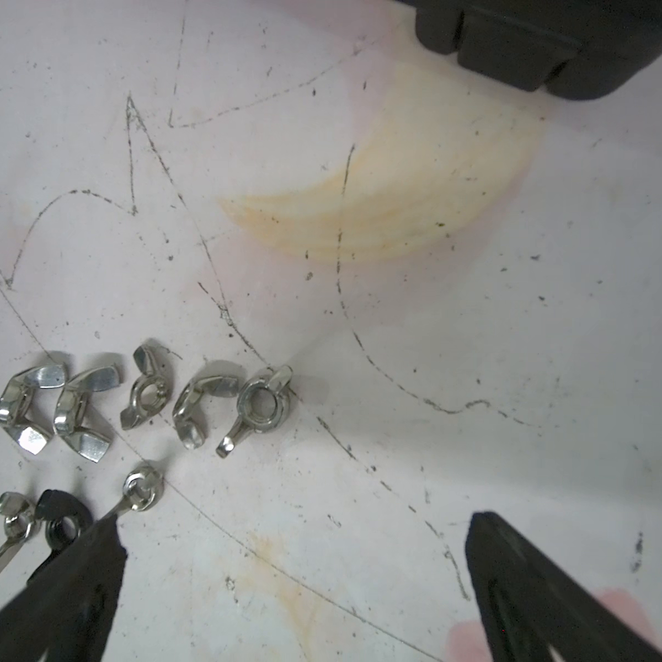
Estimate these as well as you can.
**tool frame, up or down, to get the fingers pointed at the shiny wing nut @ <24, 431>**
Move the gripper down.

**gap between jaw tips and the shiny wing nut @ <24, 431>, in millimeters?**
Roughly 136mm.

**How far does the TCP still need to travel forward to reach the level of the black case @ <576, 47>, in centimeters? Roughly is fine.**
The black case @ <576, 47> is 6cm ahead.

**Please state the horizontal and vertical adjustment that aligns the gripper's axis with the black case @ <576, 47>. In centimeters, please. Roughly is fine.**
Move the gripper 8cm to the right and 11cm up.

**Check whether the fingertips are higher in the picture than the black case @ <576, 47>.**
No.

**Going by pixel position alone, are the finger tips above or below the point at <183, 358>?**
The finger tips appear below the point at <183, 358> in the photo.

